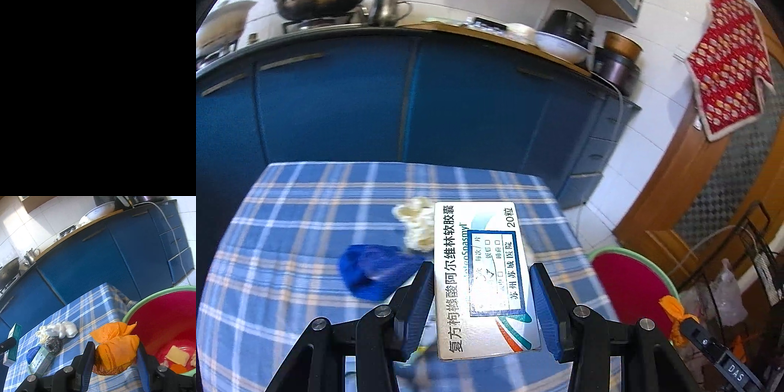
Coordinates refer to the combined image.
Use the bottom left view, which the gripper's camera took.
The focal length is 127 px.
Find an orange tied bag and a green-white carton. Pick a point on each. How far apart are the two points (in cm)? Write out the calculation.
Orange tied bag: pixel (116, 351), depth ≈ 10.6 cm
Green-white carton: pixel (42, 359), depth ≈ 27.1 cm
Gap across the image ≈ 20.8 cm
Depth gap = 27.1 - 10.6 = 16.5 cm
Total distance = √(gap across the image² + depth gap²) = √(20.8² + 16.5²) = 26.5 cm
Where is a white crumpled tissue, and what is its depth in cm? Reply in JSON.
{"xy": [63, 330], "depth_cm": 29.9}
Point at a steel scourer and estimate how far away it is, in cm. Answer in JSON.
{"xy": [52, 344], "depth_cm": 28.6}
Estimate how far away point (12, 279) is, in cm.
68.7
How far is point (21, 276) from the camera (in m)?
0.519
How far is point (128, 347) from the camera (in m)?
0.109
